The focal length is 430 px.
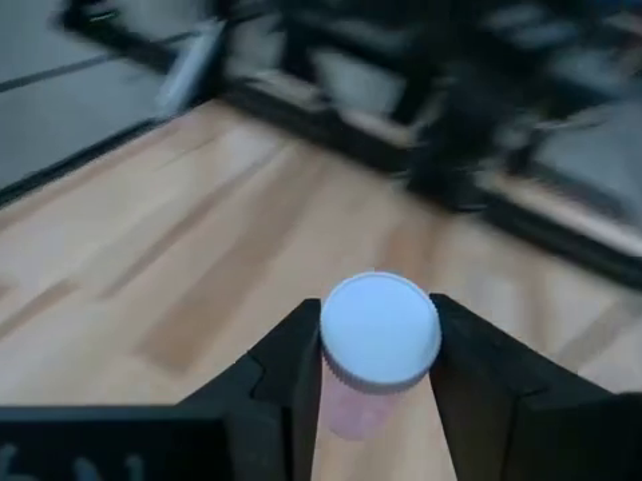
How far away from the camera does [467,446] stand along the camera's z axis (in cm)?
7.8

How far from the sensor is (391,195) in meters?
0.595

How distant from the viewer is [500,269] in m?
0.539

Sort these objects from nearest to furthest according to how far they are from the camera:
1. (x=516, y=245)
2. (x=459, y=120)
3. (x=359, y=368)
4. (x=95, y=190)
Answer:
(x=359, y=368) → (x=95, y=190) → (x=459, y=120) → (x=516, y=245)

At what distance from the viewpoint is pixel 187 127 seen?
0.576 meters

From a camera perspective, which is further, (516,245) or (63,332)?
(516,245)

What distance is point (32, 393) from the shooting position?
0.928ft

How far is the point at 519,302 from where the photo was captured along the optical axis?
499 mm

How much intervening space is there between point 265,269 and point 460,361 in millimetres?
356

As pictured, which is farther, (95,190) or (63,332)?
(95,190)

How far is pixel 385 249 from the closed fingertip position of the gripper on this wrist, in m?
0.400

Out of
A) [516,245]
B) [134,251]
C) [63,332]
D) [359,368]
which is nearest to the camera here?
[359,368]

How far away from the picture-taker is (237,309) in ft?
1.248

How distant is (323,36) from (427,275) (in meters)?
0.668

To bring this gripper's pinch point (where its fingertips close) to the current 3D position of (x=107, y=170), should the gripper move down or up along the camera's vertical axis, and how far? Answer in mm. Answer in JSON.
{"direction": "up", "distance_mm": 95}

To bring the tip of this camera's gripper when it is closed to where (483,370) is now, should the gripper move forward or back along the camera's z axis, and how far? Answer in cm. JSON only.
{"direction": "back", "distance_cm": 3.8}

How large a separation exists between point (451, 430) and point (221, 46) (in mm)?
628

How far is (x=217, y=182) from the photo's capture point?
0.507 m

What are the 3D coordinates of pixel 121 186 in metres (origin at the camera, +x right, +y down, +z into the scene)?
(-0.209, -0.057, 0.454)

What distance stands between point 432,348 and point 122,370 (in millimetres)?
286

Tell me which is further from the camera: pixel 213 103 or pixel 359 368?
pixel 213 103

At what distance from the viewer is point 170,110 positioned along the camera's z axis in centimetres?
57.9

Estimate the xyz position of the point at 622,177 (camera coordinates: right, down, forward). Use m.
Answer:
(2.294, -0.483, 3.235)

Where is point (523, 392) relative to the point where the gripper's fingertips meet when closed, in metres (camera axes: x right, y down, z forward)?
(0.017, 0.003, -0.047)

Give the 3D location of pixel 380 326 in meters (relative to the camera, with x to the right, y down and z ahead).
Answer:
(0.013, 0.018, 0.091)

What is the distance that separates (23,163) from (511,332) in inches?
20.91

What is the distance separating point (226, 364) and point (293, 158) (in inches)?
13.11
